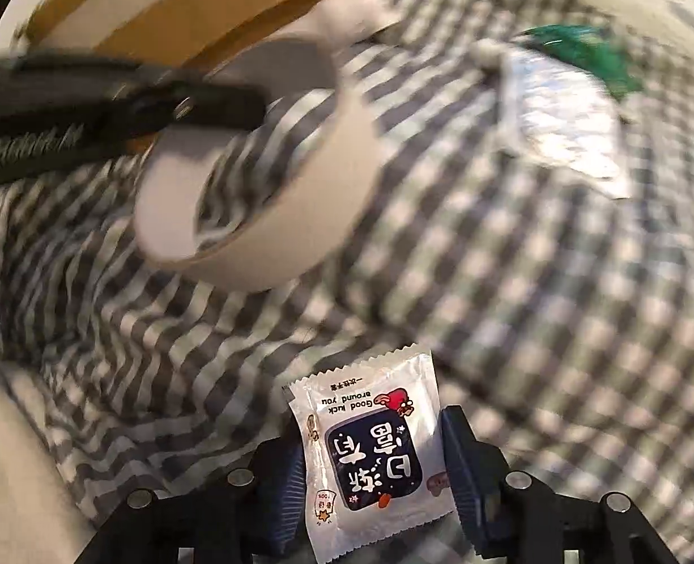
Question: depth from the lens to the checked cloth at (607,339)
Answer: 9.8 centimeters

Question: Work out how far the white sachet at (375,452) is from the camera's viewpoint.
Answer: 9.5 centimeters

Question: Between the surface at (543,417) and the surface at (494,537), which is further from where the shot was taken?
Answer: The surface at (543,417)

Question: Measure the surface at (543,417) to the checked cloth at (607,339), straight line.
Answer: 3.7 centimeters

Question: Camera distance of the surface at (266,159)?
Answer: 14.4 centimeters

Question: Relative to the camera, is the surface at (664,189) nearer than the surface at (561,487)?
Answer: No

